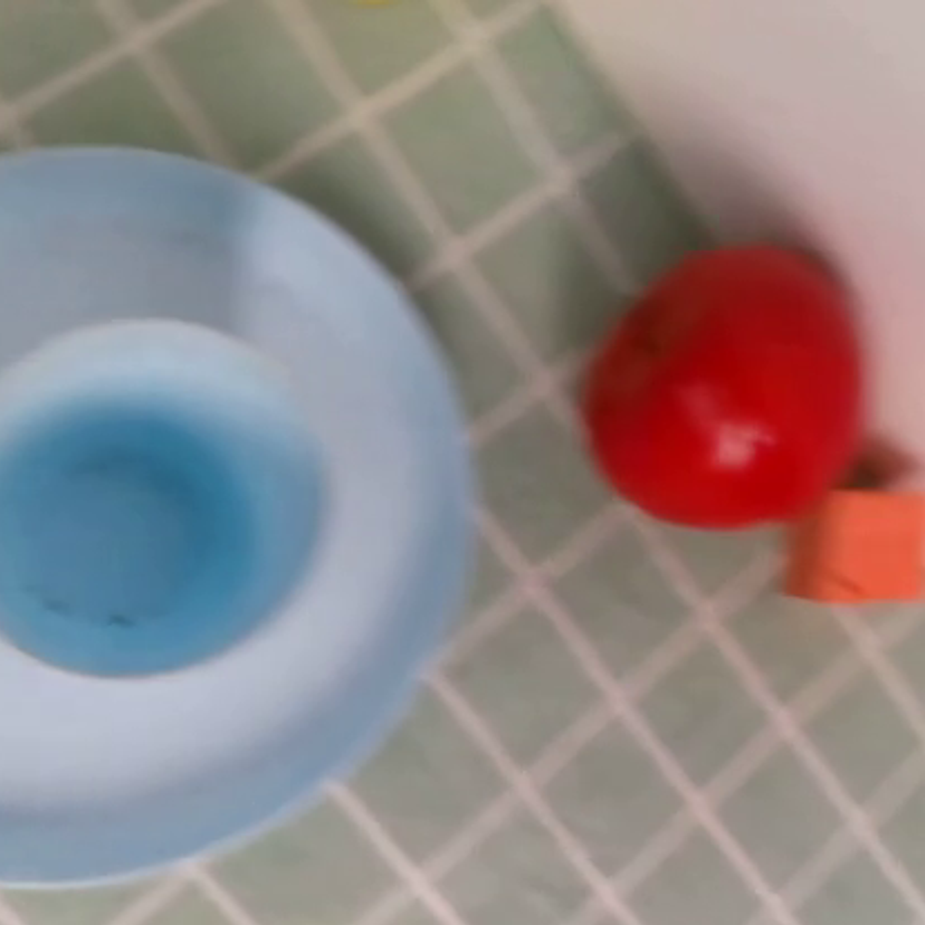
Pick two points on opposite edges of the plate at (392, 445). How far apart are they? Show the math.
Real span ≈ 19.4 cm
Edge pixels: (204, 164), (204, 852)
Apparent span = 852 − 164 = 688 px
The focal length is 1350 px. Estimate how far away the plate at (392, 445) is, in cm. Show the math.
Depth = focal length × real span / apparent span = 1350 × 19.4 / 688 = 38.1 cm
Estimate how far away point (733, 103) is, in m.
0.405
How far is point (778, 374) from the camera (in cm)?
38.6
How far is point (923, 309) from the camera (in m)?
0.401
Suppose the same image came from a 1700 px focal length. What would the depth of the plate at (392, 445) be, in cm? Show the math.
Depth = focal length × real span / apparent span = 1700 × 19.4 / 688 = 47.9 cm
